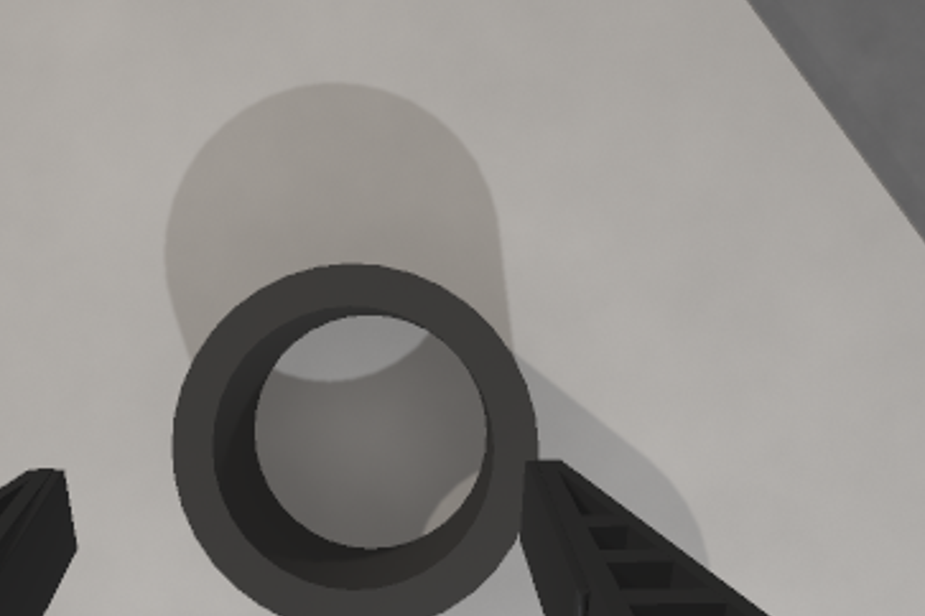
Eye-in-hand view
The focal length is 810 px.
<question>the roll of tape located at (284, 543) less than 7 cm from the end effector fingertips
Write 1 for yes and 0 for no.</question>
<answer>0</answer>
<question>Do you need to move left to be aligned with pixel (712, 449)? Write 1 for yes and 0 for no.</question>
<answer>0</answer>
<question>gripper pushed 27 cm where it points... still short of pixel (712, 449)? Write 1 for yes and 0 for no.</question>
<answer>0</answer>
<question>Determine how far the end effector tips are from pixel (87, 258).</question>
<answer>About 178 mm</answer>
